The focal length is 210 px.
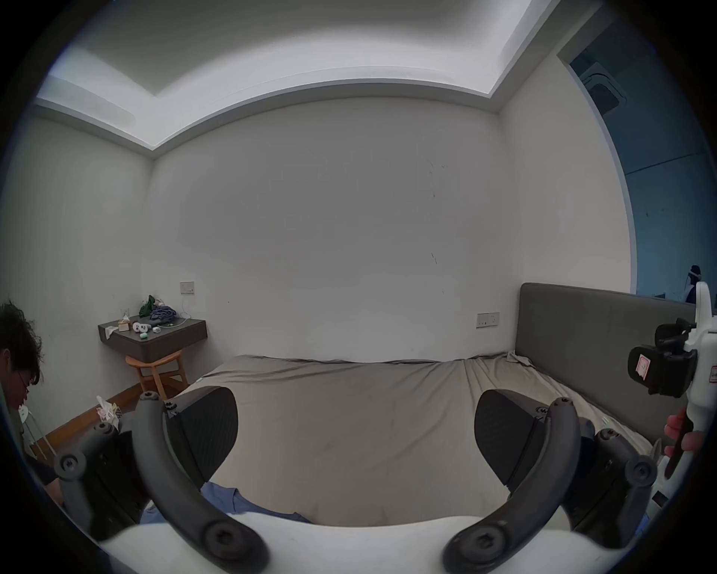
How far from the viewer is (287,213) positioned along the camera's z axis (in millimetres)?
1248

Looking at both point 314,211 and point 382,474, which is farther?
point 314,211

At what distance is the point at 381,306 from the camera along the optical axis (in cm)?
126.7

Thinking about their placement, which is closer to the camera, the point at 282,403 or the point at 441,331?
the point at 282,403

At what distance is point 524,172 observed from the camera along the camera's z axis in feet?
3.348

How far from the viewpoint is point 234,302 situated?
51.96 inches

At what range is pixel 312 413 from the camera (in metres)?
0.773

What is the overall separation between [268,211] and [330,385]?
1.123 meters

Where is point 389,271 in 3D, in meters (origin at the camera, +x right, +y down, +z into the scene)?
(0.181, -0.099, 1.245)

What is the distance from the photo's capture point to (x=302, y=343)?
4.322 feet

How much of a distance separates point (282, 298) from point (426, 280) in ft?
2.960

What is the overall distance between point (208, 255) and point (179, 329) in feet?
1.888

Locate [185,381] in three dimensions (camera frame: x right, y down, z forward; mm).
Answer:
(-1318, 713, 1162)

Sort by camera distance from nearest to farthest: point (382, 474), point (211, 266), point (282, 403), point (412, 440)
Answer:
point (382, 474), point (412, 440), point (282, 403), point (211, 266)

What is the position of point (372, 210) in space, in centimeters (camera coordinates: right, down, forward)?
(8.0, -46.6, 121.9)

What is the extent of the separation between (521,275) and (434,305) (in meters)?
0.690

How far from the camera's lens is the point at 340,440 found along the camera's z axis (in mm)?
624

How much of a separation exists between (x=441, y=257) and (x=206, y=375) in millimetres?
1587

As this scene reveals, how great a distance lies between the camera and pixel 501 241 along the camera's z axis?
3.886ft

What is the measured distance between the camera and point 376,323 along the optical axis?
127.8 cm

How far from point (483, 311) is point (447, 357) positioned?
1.264 feet

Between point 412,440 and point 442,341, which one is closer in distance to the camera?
point 412,440

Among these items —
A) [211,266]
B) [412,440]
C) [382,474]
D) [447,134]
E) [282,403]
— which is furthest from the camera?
[211,266]
